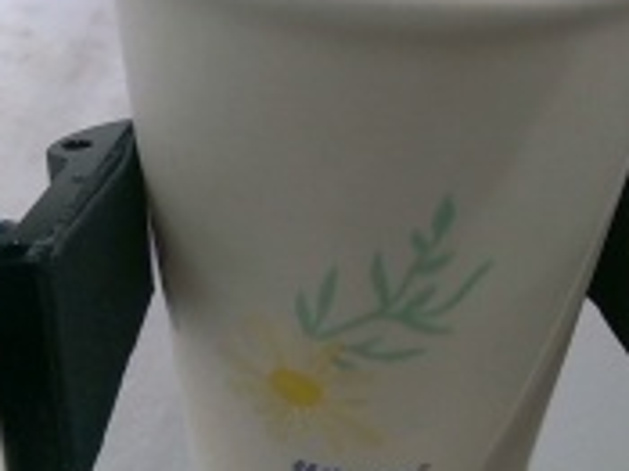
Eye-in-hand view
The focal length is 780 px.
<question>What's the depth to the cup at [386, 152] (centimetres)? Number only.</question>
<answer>6.8</answer>
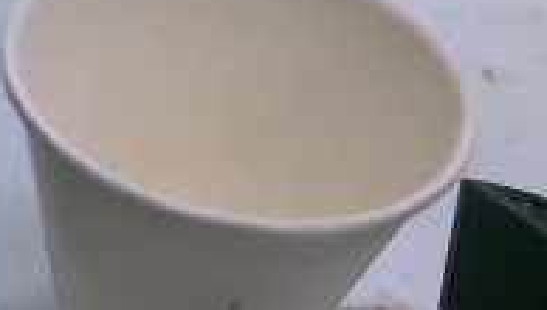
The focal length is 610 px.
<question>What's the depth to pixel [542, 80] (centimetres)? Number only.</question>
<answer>28.8</answer>
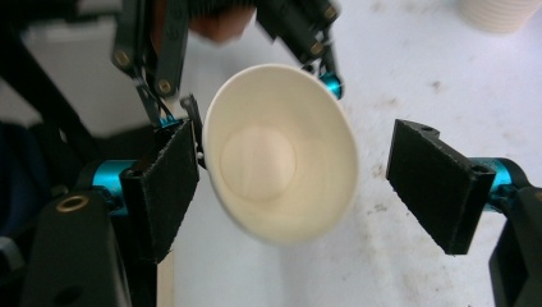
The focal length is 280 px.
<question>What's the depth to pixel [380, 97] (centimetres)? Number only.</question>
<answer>26.6</answer>
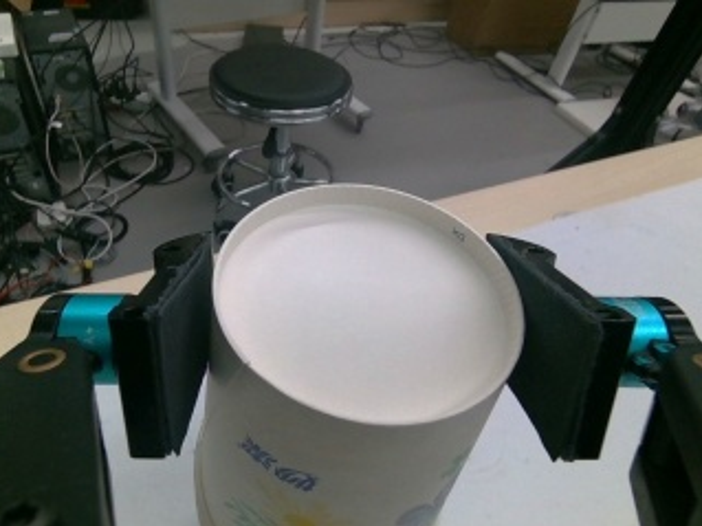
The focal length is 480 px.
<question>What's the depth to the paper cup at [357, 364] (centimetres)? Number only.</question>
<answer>7.5</answer>
